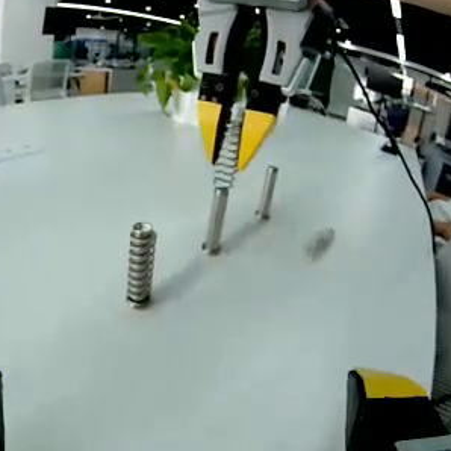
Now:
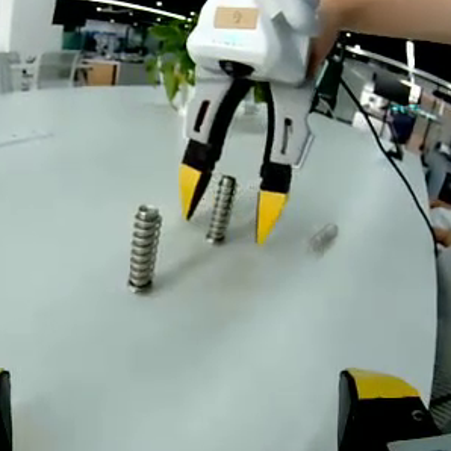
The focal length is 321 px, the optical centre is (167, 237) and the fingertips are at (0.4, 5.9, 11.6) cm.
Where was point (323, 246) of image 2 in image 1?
[319, 250]
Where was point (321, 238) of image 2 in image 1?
[317, 243]
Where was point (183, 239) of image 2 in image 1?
[179, 252]
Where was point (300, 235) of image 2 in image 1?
[295, 241]
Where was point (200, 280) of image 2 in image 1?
[198, 292]
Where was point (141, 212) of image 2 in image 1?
[136, 230]
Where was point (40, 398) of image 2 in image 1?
[40, 413]
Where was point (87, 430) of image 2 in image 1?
[87, 443]
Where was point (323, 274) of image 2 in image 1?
[320, 278]
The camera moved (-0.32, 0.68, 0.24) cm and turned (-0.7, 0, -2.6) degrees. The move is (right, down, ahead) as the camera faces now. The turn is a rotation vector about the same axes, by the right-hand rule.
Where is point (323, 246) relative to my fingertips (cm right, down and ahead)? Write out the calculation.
In image 1: (319, 250)
Lens distortion: too large to triangulate
Estimated depth ~ 29.3 cm
Right of the camera ~ 15.6 cm
Down from the camera ~ 0.9 cm
Offset = (right, down, depth) - fingertips = (15.6, 0.9, 29.3) - (0.4, 5.9, 11.6) = (15.2, -5.0, 17.7) cm
Between the fingers? no
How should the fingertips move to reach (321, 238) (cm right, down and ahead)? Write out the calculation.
In image 1: (317, 243)
Lens distortion: too large to triangulate
Estimated depth ~ 28.5 cm
Right of the camera ~ 14.9 cm
Down from the camera ~ 0.1 cm
Offset = (right, down, depth) - fingertips = (14.9, 0.1, 28.5) - (0.4, 5.9, 11.6) = (14.5, -5.8, 16.9) cm
Between the fingers? no
